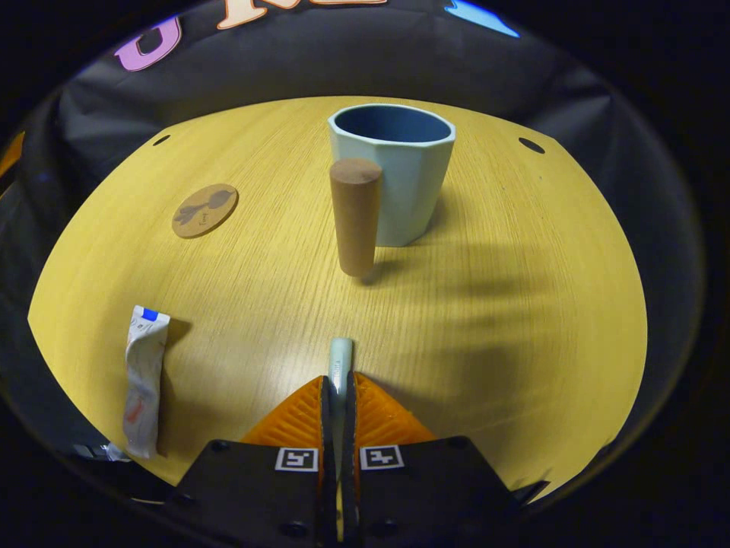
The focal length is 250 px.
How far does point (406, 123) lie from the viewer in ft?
0.50

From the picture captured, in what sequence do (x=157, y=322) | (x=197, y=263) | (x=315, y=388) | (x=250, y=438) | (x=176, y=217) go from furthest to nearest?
(x=176, y=217) → (x=197, y=263) → (x=157, y=322) → (x=315, y=388) → (x=250, y=438)

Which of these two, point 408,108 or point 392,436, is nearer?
point 392,436

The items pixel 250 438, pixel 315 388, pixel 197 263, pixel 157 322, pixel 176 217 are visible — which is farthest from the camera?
pixel 176 217

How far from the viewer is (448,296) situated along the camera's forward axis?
174 millimetres

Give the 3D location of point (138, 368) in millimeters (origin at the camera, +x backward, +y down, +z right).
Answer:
(-112, 84, -173)

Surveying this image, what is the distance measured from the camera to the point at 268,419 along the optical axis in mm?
81

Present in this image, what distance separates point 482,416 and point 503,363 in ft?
0.15

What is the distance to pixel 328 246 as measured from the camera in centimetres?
19.6

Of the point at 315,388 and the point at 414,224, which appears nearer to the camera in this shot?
the point at 315,388

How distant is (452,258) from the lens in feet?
0.62

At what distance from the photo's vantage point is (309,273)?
183 millimetres

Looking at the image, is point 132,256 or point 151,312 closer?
point 151,312

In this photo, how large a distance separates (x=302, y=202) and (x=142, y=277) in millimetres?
199

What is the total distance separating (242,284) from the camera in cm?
17.8

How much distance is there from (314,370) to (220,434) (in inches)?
3.85

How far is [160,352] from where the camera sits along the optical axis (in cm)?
14.0

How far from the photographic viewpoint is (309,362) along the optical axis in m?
0.15

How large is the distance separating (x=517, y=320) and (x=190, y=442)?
0.935 ft

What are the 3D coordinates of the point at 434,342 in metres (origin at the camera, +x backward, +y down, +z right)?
(-0.158, 0.052, 0.049)

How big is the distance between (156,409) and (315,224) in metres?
0.24

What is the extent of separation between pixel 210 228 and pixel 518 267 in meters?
0.30

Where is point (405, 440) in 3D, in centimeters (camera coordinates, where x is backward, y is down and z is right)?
(-7.1, 7.1, 1.8)
